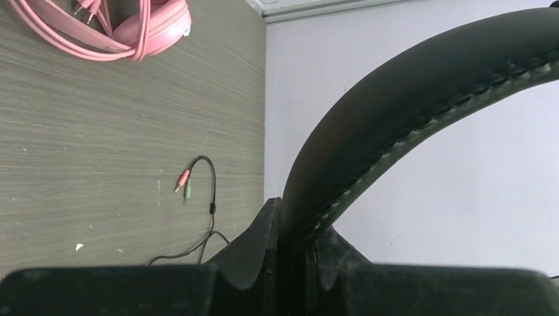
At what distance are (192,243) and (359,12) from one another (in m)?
0.673

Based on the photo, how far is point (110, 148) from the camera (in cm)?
49.4

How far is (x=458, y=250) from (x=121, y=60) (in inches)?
29.32

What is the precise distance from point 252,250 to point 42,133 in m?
0.414

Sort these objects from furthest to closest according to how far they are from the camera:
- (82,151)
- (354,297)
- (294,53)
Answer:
(294,53) → (82,151) → (354,297)

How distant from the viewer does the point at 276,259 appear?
84 millimetres

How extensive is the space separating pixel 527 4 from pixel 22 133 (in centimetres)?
94.0

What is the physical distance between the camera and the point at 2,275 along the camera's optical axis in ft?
1.211

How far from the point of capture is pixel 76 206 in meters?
0.446

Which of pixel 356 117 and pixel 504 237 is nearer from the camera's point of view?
pixel 356 117

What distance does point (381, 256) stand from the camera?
822 millimetres

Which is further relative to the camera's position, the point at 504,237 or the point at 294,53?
the point at 294,53

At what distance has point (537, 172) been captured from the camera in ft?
2.349

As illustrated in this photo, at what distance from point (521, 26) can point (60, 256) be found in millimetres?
487

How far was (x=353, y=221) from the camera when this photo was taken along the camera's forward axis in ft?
2.804

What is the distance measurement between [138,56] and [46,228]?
0.752ft

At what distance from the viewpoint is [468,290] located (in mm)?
32

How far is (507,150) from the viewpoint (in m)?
0.740

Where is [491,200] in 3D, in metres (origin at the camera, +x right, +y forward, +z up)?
(0.456, 0.744, -0.091)

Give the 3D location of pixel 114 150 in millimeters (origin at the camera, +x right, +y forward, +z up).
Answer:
(-225, 500, 10)

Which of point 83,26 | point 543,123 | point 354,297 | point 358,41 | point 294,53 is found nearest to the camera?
point 354,297

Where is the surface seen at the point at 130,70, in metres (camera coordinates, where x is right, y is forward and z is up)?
(-0.215, 0.530, 0.127)

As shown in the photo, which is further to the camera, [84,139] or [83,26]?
[84,139]
